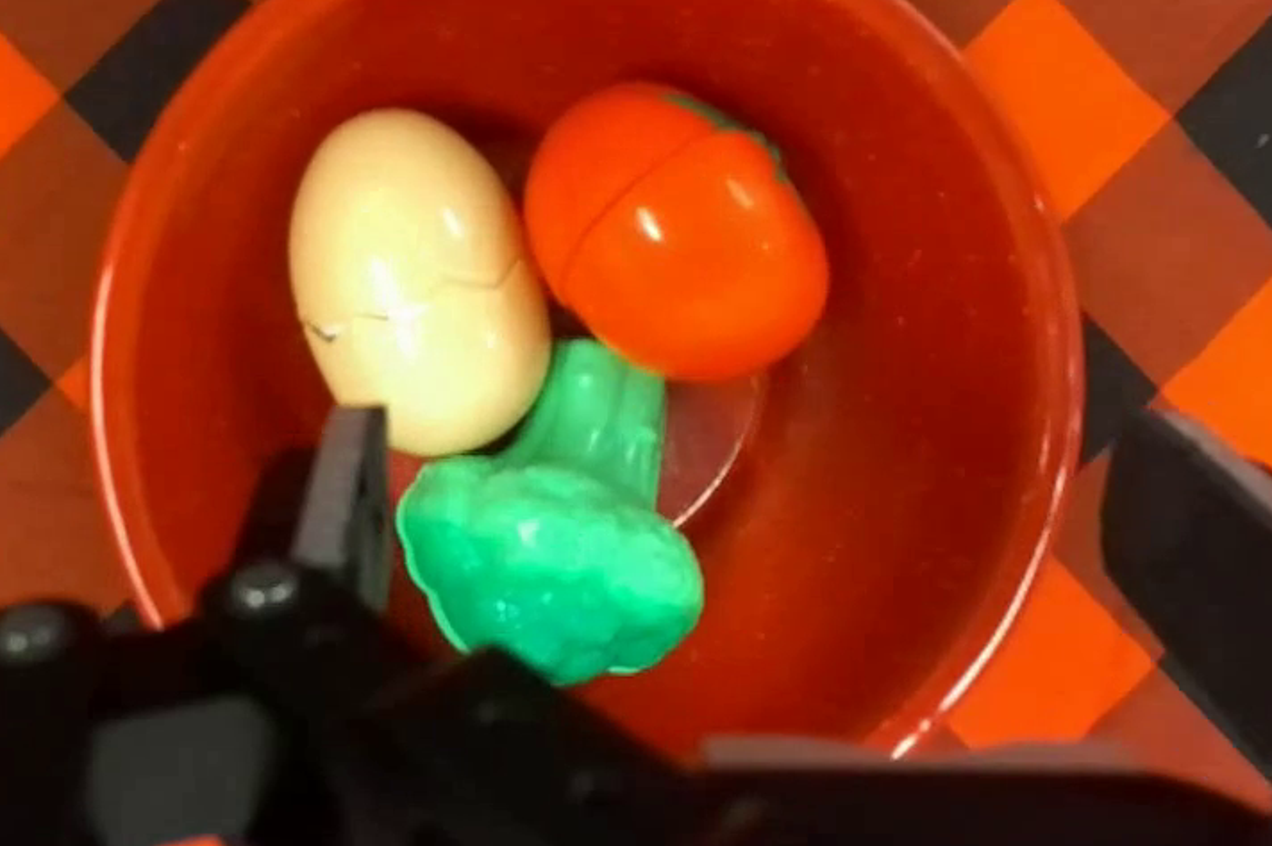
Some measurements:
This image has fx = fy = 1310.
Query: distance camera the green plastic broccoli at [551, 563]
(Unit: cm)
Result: The green plastic broccoli at [551, 563] sits 21.4 cm from the camera.
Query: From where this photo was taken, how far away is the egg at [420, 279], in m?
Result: Measured from the camera, the egg at [420, 279] is 0.227 m away.
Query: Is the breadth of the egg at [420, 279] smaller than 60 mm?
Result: Yes.
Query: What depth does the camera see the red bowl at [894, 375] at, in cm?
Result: Measured from the camera, the red bowl at [894, 375] is 24.6 cm away.
